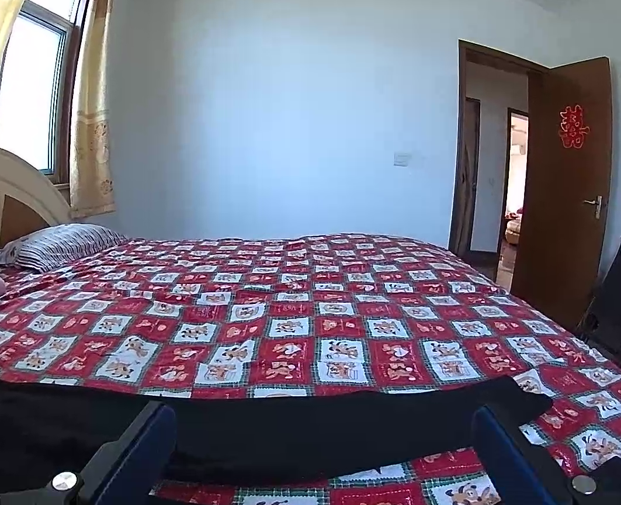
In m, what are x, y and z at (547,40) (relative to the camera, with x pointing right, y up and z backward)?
(2.012, 1.955, -2.231)

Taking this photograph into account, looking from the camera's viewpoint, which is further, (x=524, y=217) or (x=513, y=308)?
(x=524, y=217)

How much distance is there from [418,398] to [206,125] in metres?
2.381

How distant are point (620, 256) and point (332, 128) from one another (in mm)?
2133

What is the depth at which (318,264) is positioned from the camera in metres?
1.196

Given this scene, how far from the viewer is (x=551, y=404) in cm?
39.9

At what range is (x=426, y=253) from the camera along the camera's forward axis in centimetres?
135.5

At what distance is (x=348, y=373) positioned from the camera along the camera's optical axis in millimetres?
539

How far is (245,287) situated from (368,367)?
0.489 meters

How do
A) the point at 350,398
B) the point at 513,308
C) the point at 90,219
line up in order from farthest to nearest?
the point at 90,219
the point at 513,308
the point at 350,398

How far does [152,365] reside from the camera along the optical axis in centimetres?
54.1

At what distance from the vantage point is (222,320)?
0.745 meters

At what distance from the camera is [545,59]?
2.273 metres

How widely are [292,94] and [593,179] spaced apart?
2.180 metres

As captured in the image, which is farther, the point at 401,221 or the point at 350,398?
the point at 401,221

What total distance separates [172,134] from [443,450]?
256.0cm

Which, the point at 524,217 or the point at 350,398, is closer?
the point at 350,398

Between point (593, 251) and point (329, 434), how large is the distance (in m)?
2.452

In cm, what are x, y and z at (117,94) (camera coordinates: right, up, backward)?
(-145.2, 123.9, -225.7)

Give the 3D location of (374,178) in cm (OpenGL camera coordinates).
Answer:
(44.7, 53.2, -250.2)

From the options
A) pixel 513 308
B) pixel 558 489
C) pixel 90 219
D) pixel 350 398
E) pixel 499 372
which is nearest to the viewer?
pixel 558 489

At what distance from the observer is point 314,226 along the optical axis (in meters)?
2.551

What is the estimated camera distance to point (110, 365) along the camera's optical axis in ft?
1.709
